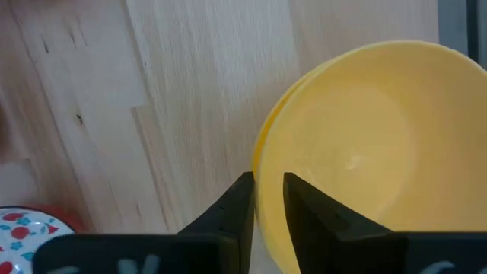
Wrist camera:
Query: wrist cam says up or down from the tool axis for the yellow bowl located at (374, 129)?
Options: down | up
Result: up
Query: Should the hand be moved left or right to match up with the yellow bowl?
Options: right | left
Result: right
Query: What's the forward offset of the yellow bowl from the fingertips along the tool axis?
Options: 0.02 meters | 0.08 meters | 0.03 meters | 0.05 meters
Result: 0.03 meters
